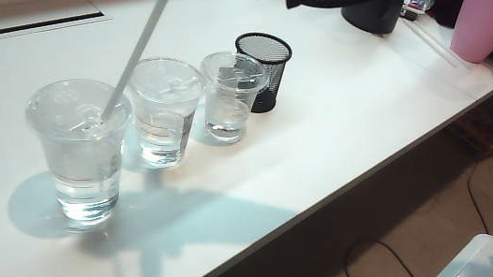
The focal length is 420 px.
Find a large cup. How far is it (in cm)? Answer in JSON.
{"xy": [81, 144], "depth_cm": 39.1}
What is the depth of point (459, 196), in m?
1.835
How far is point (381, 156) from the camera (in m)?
0.691
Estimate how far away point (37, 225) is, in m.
0.480
